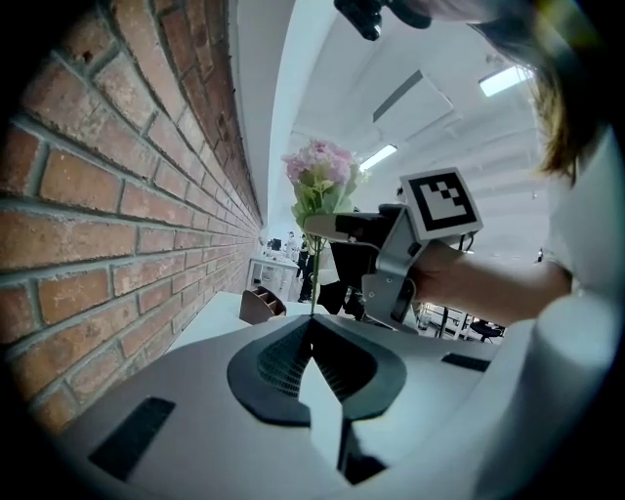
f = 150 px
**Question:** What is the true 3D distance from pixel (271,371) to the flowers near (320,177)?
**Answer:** Approximately 0.191 m.

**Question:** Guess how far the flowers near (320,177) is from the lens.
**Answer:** Approximately 0.173 m.

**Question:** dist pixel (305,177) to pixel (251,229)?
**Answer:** Approximately 1.519 m.

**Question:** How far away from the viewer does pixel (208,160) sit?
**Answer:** Approximately 0.324 m.

